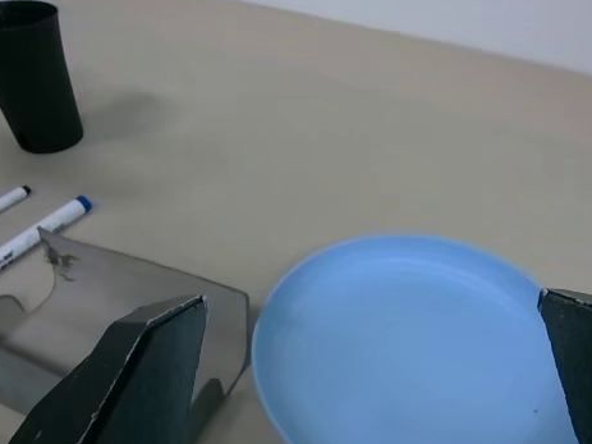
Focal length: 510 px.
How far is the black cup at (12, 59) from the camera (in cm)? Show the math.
True span ≈ 12.7 cm
Endpoints: (1, 3), (32, 152)
Apparent span = √((32 - 1)² + (152 - 3)²) = 152 px
Distance from the camera = focal length · true span / apparent span = 510 · 12.7 / 152 = 42.6 cm
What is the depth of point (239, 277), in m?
0.341
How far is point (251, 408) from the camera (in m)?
0.264
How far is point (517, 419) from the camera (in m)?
0.265
